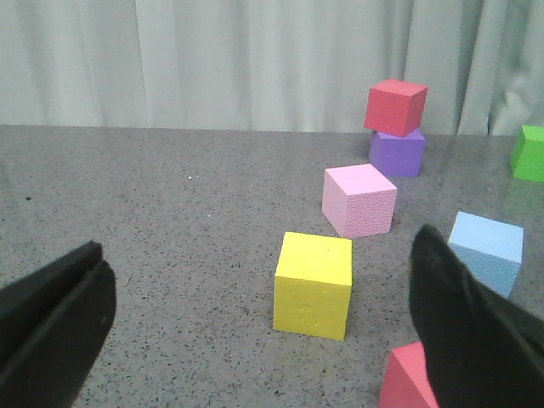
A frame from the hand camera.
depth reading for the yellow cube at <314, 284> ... 32.5cm
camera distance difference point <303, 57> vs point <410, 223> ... 18.8cm
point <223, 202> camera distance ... 53.5cm
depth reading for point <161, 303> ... 38.3cm
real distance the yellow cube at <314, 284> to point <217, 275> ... 12.8cm
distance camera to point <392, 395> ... 27.9cm
